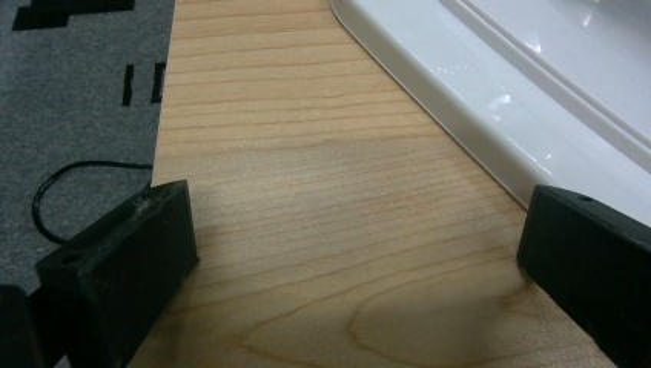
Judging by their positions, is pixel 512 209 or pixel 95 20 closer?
pixel 512 209

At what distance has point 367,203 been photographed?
10.6 cm

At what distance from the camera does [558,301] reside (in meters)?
0.07

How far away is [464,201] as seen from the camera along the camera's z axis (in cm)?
10.6

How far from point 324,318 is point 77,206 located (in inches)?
34.53

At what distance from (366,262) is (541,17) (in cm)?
12.9

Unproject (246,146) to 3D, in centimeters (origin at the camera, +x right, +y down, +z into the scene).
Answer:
(-2.7, -1.3, 11.5)

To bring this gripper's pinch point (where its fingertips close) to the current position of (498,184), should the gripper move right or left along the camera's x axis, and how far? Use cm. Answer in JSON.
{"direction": "right", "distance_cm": 4.7}

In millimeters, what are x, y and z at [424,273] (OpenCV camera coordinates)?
(29, 26, 97)

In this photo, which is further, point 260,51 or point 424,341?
point 260,51

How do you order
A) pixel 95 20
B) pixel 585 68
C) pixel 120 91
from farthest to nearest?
1. pixel 95 20
2. pixel 120 91
3. pixel 585 68

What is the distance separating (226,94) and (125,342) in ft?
0.29

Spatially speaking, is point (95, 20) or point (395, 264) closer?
point (395, 264)

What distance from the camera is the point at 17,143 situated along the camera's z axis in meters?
0.82

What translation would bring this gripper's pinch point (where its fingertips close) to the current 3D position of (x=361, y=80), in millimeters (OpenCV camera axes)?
(4, -47, 13)

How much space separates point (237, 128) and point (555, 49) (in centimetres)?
12.8

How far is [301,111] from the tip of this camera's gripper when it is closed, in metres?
0.04

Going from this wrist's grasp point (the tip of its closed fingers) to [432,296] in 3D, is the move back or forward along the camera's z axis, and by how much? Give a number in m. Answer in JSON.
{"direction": "back", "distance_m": 0.019}

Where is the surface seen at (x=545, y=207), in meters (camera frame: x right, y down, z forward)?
(0.051, 0.005, 0.077)

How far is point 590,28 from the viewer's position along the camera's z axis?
0.14 meters

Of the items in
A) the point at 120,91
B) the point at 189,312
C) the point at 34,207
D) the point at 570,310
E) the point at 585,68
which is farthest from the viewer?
the point at 120,91

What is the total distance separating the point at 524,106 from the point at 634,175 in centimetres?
3.9

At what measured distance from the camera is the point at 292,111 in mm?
121

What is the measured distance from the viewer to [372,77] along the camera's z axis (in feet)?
0.42

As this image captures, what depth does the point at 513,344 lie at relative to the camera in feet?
0.29

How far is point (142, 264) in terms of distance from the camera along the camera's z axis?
6.4cm
